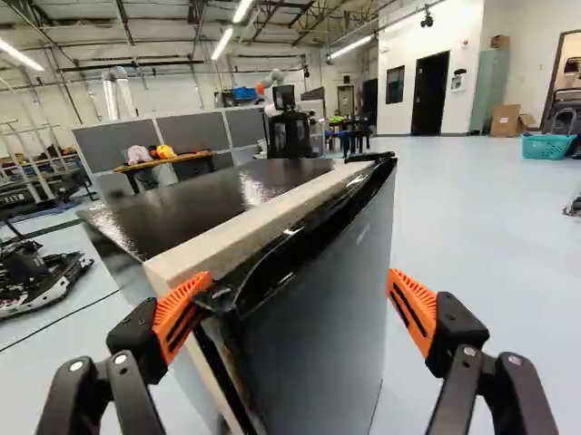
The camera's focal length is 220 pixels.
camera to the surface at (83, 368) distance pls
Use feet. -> 0.3ft
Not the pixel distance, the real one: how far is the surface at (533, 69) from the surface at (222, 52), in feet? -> 24.6ft
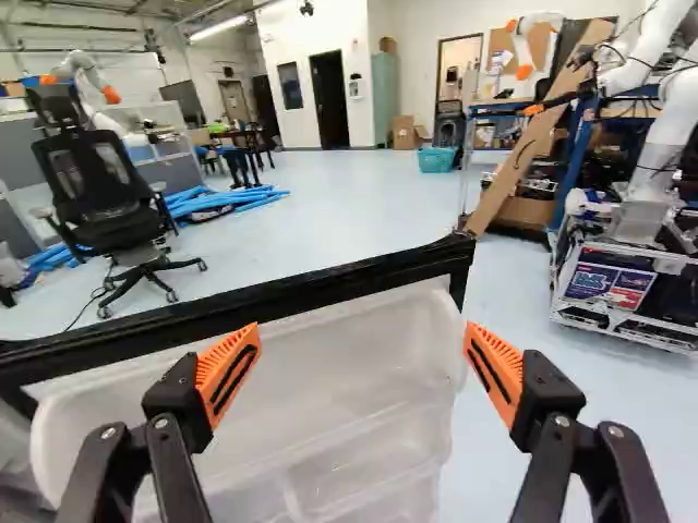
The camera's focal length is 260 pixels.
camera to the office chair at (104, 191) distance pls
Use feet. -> 4.5ft
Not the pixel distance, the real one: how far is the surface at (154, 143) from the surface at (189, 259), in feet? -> 3.3ft
